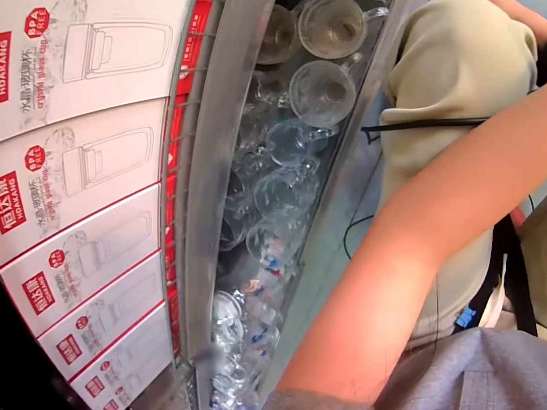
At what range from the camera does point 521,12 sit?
0.17m

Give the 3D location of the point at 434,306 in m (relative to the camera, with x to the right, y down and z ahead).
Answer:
(0.173, 0.114, 0.294)

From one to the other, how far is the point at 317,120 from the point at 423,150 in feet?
1.16

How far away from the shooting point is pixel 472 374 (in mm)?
179

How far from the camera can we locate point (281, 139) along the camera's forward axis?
642 millimetres

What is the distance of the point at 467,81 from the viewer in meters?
0.16

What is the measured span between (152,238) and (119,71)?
6.98 inches

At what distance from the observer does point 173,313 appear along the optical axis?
0.40m

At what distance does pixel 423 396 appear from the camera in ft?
0.57

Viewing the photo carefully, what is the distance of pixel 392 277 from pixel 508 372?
12.4cm

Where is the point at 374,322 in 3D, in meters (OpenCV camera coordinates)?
(0.060, 0.073, 0.173)

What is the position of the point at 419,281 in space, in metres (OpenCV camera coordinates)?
(0.097, 0.053, 0.188)

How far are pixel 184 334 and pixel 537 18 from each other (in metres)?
0.60

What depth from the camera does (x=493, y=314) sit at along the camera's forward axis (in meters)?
0.29

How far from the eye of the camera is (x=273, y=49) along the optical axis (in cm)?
57.5

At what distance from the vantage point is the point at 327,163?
60.3 centimetres
